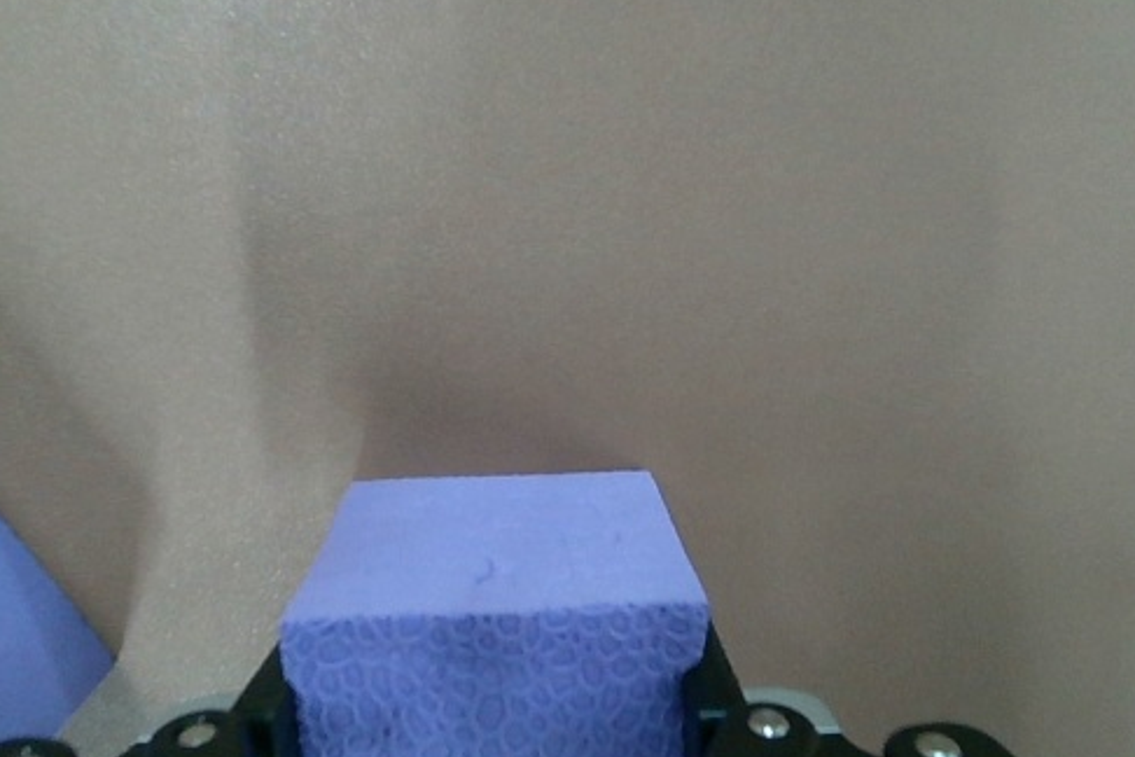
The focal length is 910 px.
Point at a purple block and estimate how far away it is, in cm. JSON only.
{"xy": [493, 636], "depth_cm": 11.9}
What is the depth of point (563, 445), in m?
0.181
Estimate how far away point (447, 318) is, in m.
0.176
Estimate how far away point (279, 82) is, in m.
0.168
